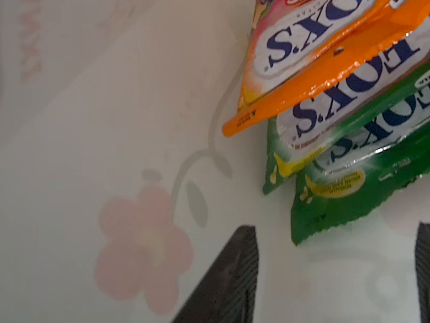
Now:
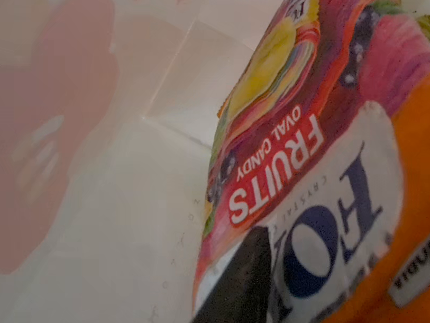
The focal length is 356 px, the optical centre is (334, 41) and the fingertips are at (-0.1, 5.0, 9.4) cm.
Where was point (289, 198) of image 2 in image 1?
out of view
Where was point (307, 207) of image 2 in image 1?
out of view
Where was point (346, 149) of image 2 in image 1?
out of view
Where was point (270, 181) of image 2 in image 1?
out of view
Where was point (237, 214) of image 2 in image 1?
[291, 0]
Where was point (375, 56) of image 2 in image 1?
out of view
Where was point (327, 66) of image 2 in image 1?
out of view
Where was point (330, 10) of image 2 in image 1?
out of view
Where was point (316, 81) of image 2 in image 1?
out of view
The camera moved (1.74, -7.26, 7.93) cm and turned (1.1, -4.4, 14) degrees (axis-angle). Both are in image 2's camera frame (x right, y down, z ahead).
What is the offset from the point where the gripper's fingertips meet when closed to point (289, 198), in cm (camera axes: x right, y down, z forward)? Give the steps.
Match in image 1: out of view, so can't triangulate
Estimated depth: about 9.5 cm
Right of the camera: about -1.2 cm
Down from the camera: about 3.9 cm
From the fingertips = (right, down, depth) - fingertips = (-1.2, 3.9, 9.5) - (-0.1, 5.0, 9.4) = (-1.1, -1.1, 0.1) cm
Would closing now pinch that exact spot? maybe
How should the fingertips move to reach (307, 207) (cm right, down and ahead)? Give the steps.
Match in image 1: out of view, so can't triangulate
Estimated depth: about 8.9 cm
Right of the camera: about -0.7 cm
Down from the camera: about 3.8 cm
From the fingertips = (right, down, depth) - fingertips = (-0.7, 3.8, 8.9) - (-0.1, 5.0, 9.4) = (-0.6, -1.2, -0.5) cm
Would closing now pinch that exact spot? maybe
